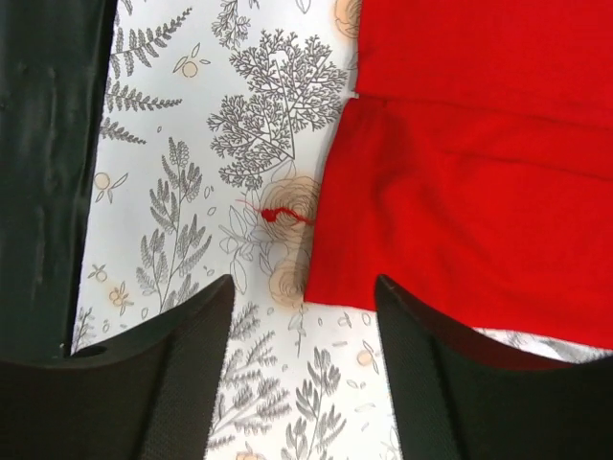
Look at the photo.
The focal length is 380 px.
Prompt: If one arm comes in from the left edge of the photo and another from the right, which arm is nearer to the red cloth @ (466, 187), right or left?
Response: Right

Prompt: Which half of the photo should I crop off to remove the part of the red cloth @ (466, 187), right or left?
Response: Right

